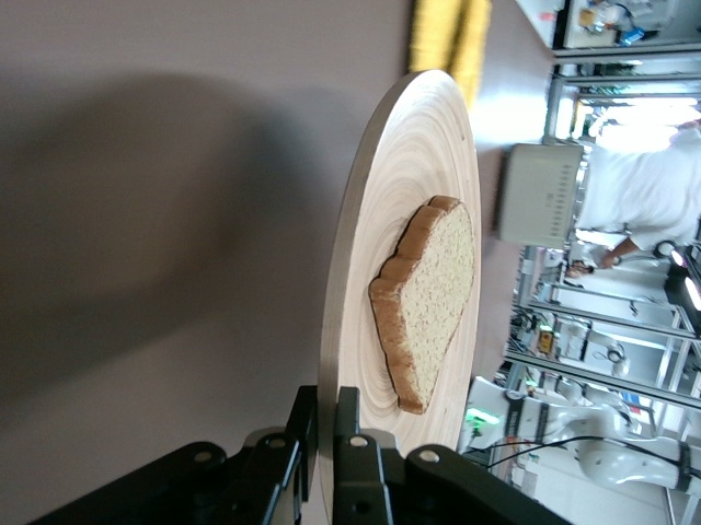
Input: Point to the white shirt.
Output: (646,197)
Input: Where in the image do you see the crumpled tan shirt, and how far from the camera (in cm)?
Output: I can't find the crumpled tan shirt in this picture.
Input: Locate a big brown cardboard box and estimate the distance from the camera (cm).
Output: I can't answer that: there isn't a big brown cardboard box in the photo.
